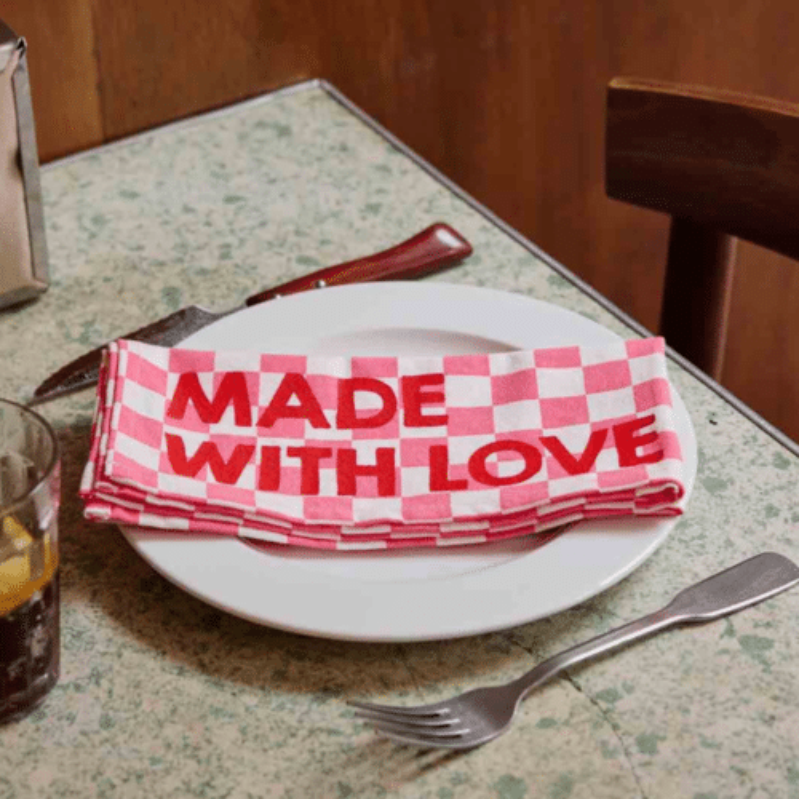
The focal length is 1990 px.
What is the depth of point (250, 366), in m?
0.81
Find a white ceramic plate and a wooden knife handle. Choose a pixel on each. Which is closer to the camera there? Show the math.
White ceramic plate: at (406, 576), depth ≈ 75.4 cm
Wooden knife handle: at (385, 262), depth ≈ 94.0 cm
Depths: 75.4 < 94.0
Answer: white ceramic plate
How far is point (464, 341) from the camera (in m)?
0.86
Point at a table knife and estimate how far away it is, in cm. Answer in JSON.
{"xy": [194, 318], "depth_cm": 89.6}
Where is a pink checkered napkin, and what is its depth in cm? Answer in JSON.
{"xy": [384, 445], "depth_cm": 79.3}
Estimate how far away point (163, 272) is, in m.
0.97
